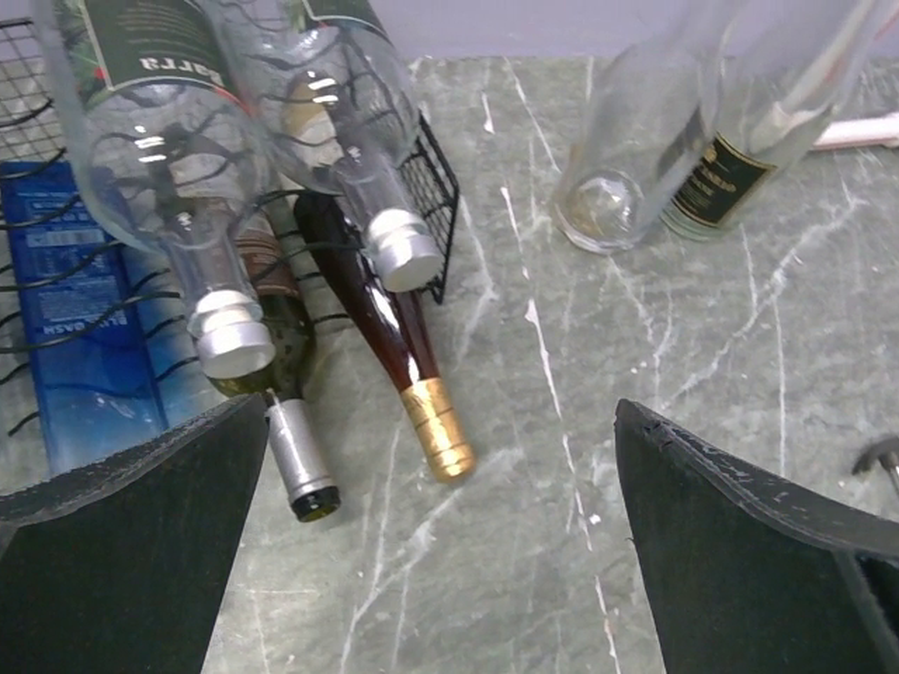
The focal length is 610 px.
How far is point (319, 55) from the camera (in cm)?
31.2
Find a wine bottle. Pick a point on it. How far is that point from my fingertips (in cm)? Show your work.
Where the fingertips would meet: at (438, 412), depth ≈ 14.9 cm
Wine bottle: at (388, 315), depth ≈ 40.3 cm
Forward = object depth − fingertip depth = 40.3 − 14.9 = 25.4 cm
Right of the fingertips ≈ -4.4 cm
Down from the fingertips ≈ -3.4 cm
Distance = √(forward² + right² + down²) = √(25.4² + (-4.4)² + (-3.4)²) = 26.0 cm
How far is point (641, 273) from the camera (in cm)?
51.8
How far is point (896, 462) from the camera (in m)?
0.462
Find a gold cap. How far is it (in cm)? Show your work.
Pixel: (426, 399)
Edge pixels: (419, 383), (458, 478)
Apparent size = √((458 − 419)² + (478 − 383)²) = 103 px
Actual size ≈ 6.4 cm
Depth = focal length × actual size ÷ apparent size = 610 × 6.4 ÷ 103 = 37.9 cm
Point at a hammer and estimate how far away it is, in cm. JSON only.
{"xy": [892, 450], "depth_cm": 46.5}
